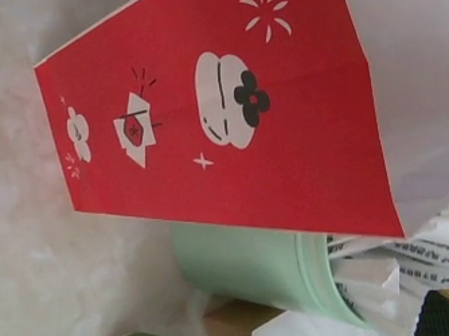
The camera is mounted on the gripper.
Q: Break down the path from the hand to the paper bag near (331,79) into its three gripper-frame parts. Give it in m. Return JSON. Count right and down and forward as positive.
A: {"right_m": 0.055, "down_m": -0.009, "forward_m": 0.088}
